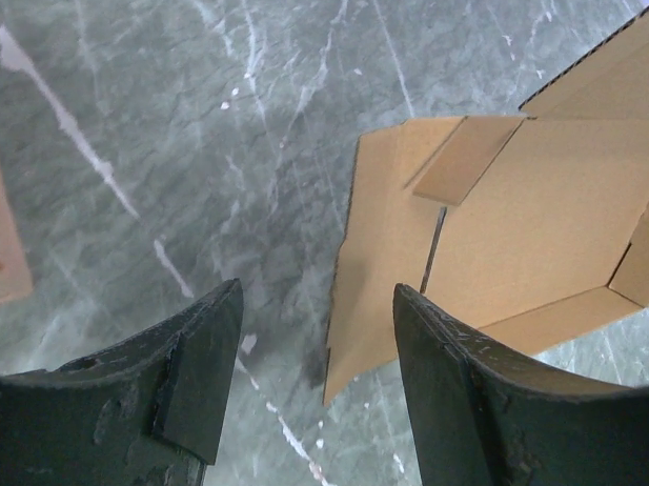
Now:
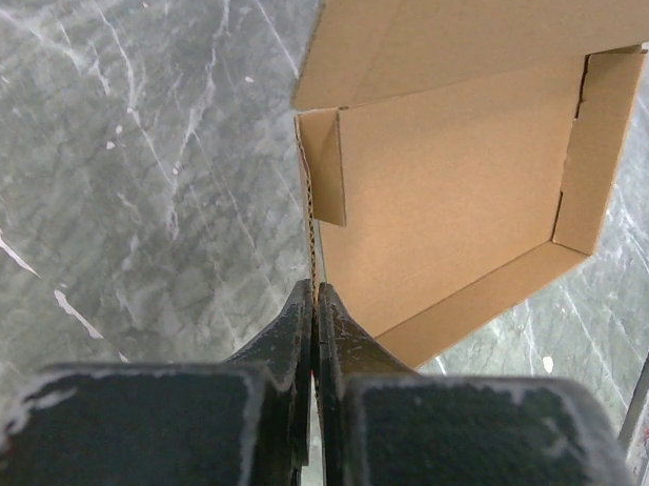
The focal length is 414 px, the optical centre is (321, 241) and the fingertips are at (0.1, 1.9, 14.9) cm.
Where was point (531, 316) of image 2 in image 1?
[575, 355]
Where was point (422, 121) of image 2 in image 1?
[551, 146]
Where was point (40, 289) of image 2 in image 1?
[141, 236]
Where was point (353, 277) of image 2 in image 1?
[449, 277]
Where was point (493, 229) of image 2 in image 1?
[567, 263]
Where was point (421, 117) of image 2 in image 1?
[551, 141]
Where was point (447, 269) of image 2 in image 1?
[520, 290]
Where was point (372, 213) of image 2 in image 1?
[486, 221]
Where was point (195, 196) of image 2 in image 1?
[296, 174]
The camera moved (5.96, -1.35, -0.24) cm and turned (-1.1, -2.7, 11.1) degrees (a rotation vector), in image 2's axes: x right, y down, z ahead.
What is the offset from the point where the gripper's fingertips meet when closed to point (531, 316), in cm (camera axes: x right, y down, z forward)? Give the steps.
Same point in image 1: (575, 355)
Lens distortion: small
Without the rotation = (575, 355) rotated by (1.1, 2.7, -11.1) degrees = (619, 296)
Disparity in x = 619 - 531 = 88 px
Pixels from centre = 619 - 321 = 298 px
Depth = (focal length * move right - pixels from centre * move ahead) / disparity = (414 * 5.96 - 298 * (-0.24)) / 88 = (2467.44 - (-71.52)) / 88 = 2538.96 / 88 = 28.9 cm
Right of the camera: about 14.8 cm
Down from the camera: about 5.3 cm
Offset = (right, down, depth) - fingertips = (14.8, 5.3, 28.9) - (0.1, 1.9, 14.9) = (14.7, 3.4, 14.0) cm
Between the fingers? no
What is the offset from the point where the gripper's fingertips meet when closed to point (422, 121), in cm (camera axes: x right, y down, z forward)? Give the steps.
Same point in image 1: (551, 146)
Lens distortion: small
Without the rotation = (551, 146) rotated by (1.1, 2.7, -11.1) degrees = (554, 89)
Disparity in x = 554 - 422 = 132 px
Pixels from centre = 554 - 321 = 233 px
Depth = (focal length * move right - pixels from centre * move ahead) / disparity = (414 * 5.96 - 233 * (-0.24)) / 132 = (2467.44 - (-55.92)) / 132 = 2523.36 / 132 = 19.1 cm
Right of the camera = (x - centre x) * depth / focal length = (422 - 321) * 19.1 / 414 = 4.7 cm
Down from the camera = (y - centre y) * depth / focal length = (121 - 241) * 19.1 / 414 = -5.5 cm
Offset = (right, down, depth) - fingertips = (4.7, -5.5, 19.1) - (0.1, 1.9, 14.9) = (4.6, -7.4, 4.2) cm
Between the fingers? no
